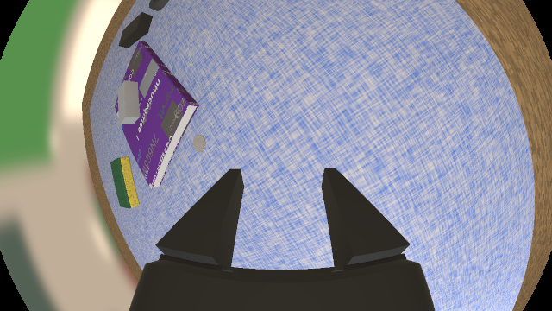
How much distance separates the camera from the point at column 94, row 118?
42.1 centimeters.
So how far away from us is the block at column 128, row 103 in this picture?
21.4 centimeters.
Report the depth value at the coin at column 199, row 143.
20.6 centimeters.
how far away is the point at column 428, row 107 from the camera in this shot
11.6 centimeters.
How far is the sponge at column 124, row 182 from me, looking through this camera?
27.5 centimeters.
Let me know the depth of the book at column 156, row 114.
21.4 centimeters.
